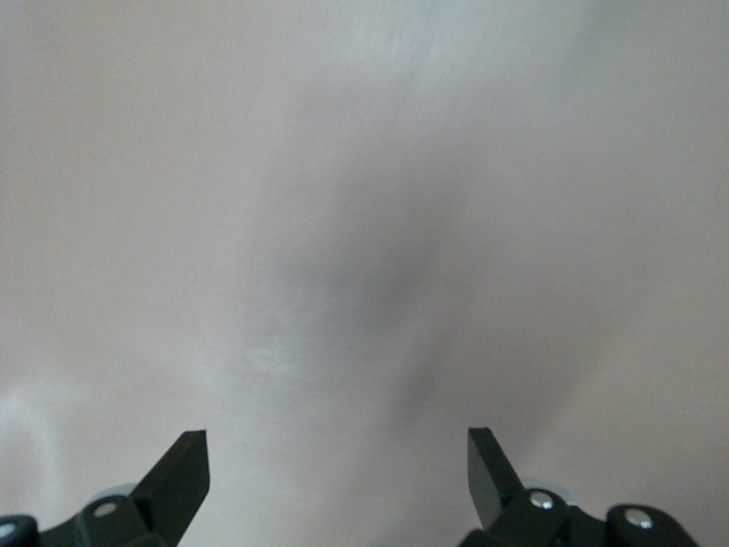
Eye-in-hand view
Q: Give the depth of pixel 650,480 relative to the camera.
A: 36.8 centimetres
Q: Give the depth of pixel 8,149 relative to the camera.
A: 31.1 centimetres
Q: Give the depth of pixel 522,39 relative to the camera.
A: 25.6 centimetres
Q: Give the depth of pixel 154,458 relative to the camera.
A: 41.0 centimetres
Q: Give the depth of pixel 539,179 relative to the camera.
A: 28.5 centimetres
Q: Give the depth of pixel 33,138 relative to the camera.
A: 30.6 centimetres
